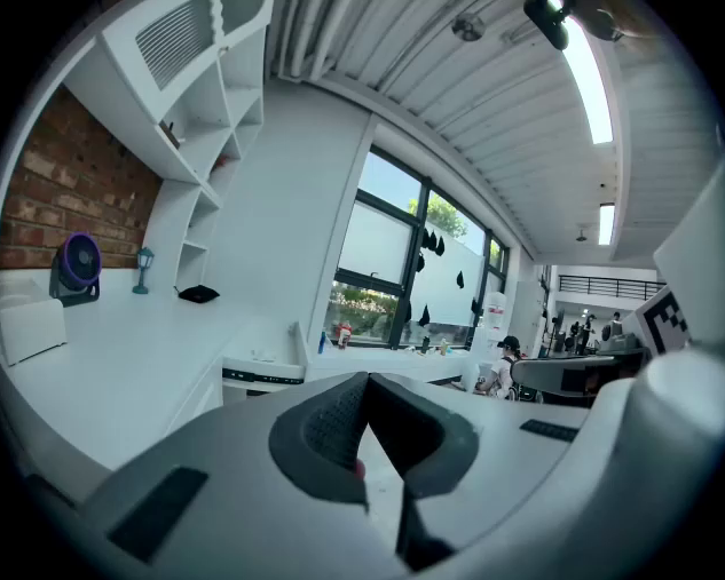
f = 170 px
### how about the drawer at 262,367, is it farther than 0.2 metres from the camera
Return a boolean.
true

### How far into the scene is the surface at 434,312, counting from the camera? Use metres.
About 2.21 metres.

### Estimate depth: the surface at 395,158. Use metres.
Its depth is about 1.71 metres.

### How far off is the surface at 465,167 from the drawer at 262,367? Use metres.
About 2.64 metres, straight-line.

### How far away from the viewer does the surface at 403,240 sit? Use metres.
1.88 metres or so.

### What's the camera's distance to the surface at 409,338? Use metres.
It's about 2.06 metres away.

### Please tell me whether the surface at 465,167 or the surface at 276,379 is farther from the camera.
The surface at 465,167 is further.

